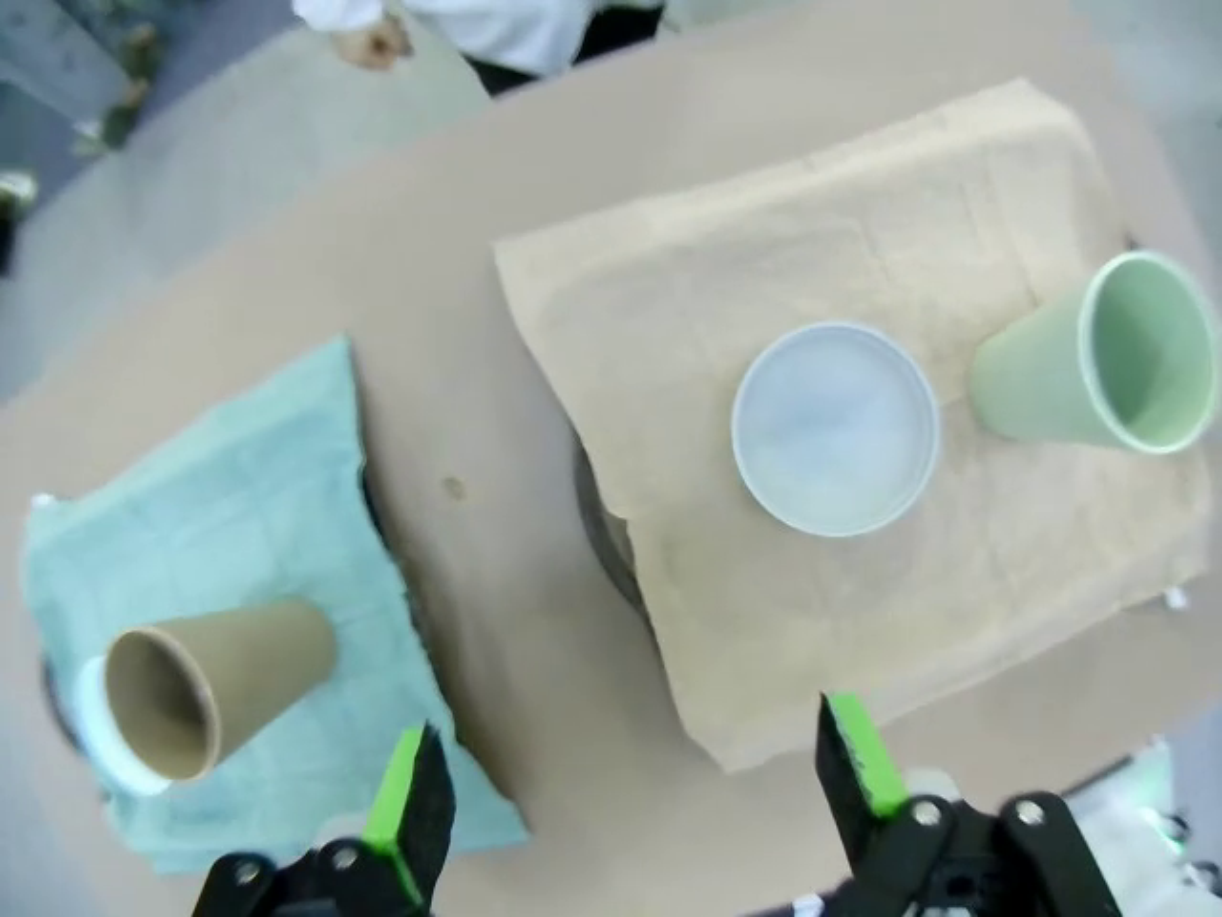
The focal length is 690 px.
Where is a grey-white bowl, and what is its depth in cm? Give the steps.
Pixel: (837, 426)
Edge pixels: (836, 323), (836, 537)
Size in pixels = 537 - 323 = 214 px
True size ≈ 12.1 cm
Distance from the camera = focal length · true size / size in pixels = 690 · 12.1 / 214 = 39.0 cm
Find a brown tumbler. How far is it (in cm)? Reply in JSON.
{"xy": [212, 684], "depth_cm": 27.7}
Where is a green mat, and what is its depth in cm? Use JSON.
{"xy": [231, 516], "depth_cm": 41.6}
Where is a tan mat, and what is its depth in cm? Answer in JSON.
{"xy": [898, 285], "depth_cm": 39.3}
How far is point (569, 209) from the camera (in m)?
0.42
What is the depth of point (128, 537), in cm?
42.1
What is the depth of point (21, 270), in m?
1.27
